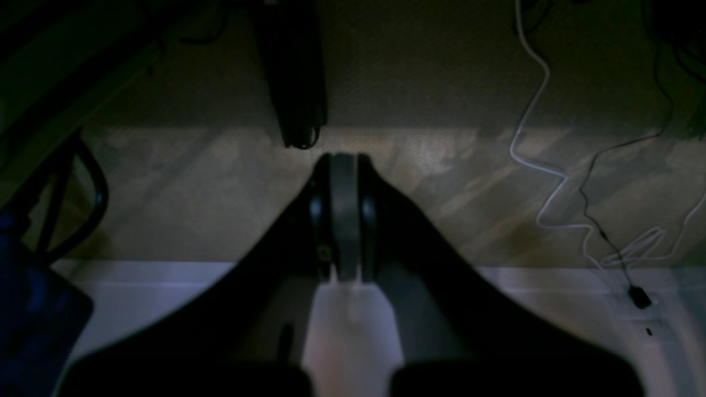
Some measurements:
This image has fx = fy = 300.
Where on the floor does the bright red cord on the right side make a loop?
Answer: The looping cord on the right is white, not bright red.
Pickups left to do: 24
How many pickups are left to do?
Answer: 24 pickups
At what distance from the camera does pixel (222, 92) appear?
Answer: 66.0 cm
quick q: pixel (348, 53) under 39 cm from the cam? Return a boolean.
Answer: False
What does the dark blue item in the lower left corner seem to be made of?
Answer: Fabric, it seems
Compute the depth of pixel (499, 157) in camera coordinates.
Answer: 77.8 cm
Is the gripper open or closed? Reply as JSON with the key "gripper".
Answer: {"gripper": "closed"}
Pixel (545, 154) or the dark post at (295, 72), farther from camera?
Answer: Pixel (545, 154)
